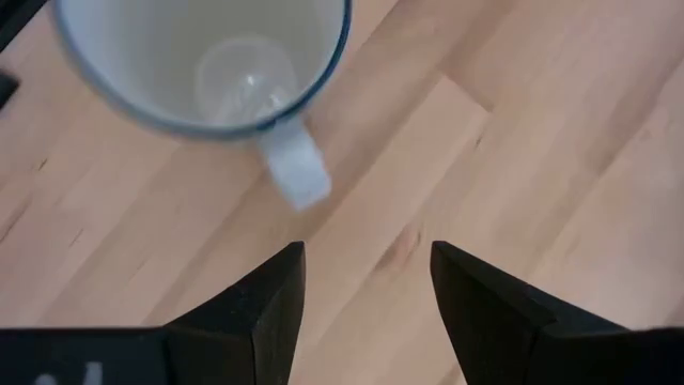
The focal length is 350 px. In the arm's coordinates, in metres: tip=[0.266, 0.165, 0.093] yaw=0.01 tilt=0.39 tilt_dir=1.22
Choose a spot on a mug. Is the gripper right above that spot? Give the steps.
Mug: at (212, 67)
Spot straight below the gripper: (332, 224)
Offset right in the picture ≈ -0.072 m
Offset up in the picture ≈ 0.093 m
Picture right, in the arm's axes = (cos(yaw), sin(yaw)) = (cos(0.01), sin(0.01)) = (1.000, 0.010)
Picture up, in the arm's axes = (-sin(yaw), cos(yaw)) = (-0.010, 1.000)
Move = offset right × picture right + offset up × picture up = -0.072 × (1.000, 0.010) + 0.093 × (-0.010, 1.000) = (-0.073, 0.092) m
Target = tip + move = (0.266, 0.165) + (-0.073, 0.092) = (0.193, 0.257) m
Distance to move = √((-0.073)² + 0.092²) = 0.117 m
Lined up (within 0.02 m)? 0.117 ≥ 0.02, so no
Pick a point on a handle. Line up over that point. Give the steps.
Handle: at (291, 151)
Spot straight below the gripper: (332, 224)
Offset right in the picture ≈ -0.026 m
Offset up in the picture ≈ 0.033 m
Picture right, in the arm's axes = (cos(yaw), sin(yaw)) = (cos(0.01), sin(0.01)) = (1.000, 0.010)
Picture up, in the arm's axes = (-sin(yaw), cos(yaw)) = (-0.010, 1.000)
Move = offset right × picture right + offset up × picture up = -0.026 × (1.000, 0.010) + 0.033 × (-0.010, 1.000) = (-0.026, 0.033) m
Target = tip + move = (0.266, 0.165) + (-0.026, 0.033) = (0.240, 0.198) m
Distance to move = √((-0.026)² + 0.033²) = 0.042 m
Lined up to begin with (within 0.02 m)? 0.042 ≥ 0.02, so no
